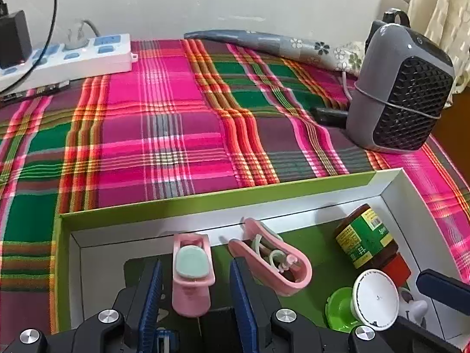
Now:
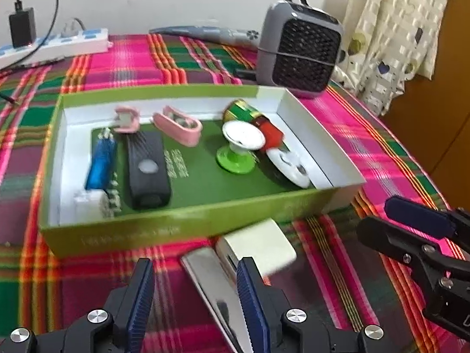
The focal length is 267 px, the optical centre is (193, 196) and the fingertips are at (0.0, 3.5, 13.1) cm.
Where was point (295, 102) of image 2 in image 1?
[410, 188]
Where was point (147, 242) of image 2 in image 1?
out of view
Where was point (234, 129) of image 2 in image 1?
[367, 297]
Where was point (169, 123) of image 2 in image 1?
[259, 265]
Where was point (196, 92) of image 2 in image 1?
[289, 191]
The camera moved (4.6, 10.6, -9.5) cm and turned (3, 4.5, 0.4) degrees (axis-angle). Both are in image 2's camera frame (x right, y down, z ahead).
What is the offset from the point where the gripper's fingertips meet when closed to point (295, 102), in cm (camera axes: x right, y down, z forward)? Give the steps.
Match in image 1: (410, 188)
Lens distortion: too large to triangulate
Depth by eye ≈ 26.0 cm
Right of the camera ≈ 11.0 cm
Down from the camera ≈ -10.1 cm
From the fingertips = (right, down, depth) - fingertips = (11.0, -10.1, 26.0) - (0.0, 3.5, 13.1) = (11.0, -13.6, 12.9) cm
Is that point where the fingertips would close? no
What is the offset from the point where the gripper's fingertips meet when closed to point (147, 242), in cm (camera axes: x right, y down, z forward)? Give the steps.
Match in image 1: out of view, so can't triangulate
Depth by eye ≈ 15.9 cm
Right of the camera = (x - centre x) × depth / focal length = (147 - 193) × 15.9 / 267 = -2.7 cm
Down from the camera = (y - centre y) × depth / focal length = (242 - 196) × 15.9 / 267 = 2.7 cm
From the fingertips = (right, down, depth) - fingertips = (-2.7, 2.7, 15.9) - (0.0, 3.5, 13.1) = (-2.7, -0.8, 2.8) cm
Is that point where the fingertips would close? no
